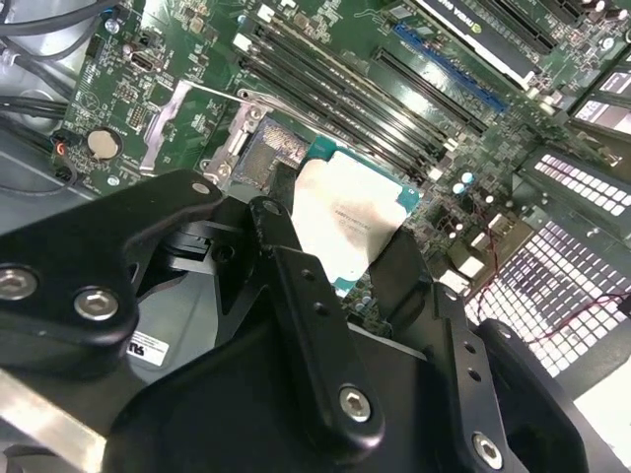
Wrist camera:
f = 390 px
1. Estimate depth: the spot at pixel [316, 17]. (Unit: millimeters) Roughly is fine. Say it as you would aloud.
two hundred thirty-seven millimetres
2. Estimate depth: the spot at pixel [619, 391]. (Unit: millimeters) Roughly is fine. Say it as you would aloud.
one hundred seventy-one millimetres
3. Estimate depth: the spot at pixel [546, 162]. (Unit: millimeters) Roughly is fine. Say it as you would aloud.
two hundred fifty-nine millimetres
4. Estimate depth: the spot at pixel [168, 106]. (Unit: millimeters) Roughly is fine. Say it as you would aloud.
two hundred six millimetres
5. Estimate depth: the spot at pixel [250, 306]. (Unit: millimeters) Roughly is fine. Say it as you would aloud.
ninety-four millimetres
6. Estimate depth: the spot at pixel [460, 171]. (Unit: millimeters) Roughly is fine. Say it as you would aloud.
two hundred eighty-two millimetres
